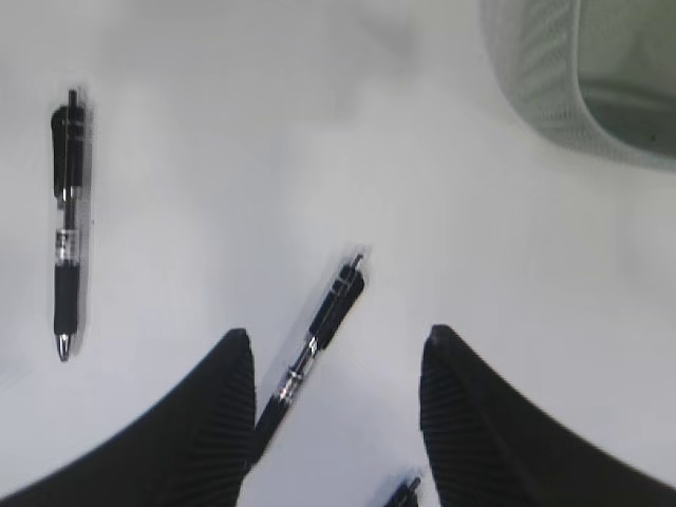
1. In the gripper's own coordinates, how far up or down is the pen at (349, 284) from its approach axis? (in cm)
down by 6.9
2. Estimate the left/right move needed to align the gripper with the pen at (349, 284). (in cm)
right by 1.0
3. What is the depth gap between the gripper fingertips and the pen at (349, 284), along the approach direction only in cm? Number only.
14.5
